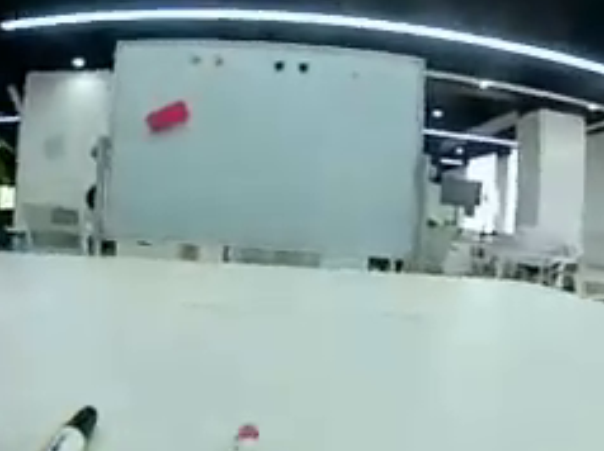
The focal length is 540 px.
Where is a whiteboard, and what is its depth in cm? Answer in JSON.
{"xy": [295, 155], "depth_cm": 144.2}
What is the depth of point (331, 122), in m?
1.424
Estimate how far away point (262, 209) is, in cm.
146.8
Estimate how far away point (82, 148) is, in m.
5.028
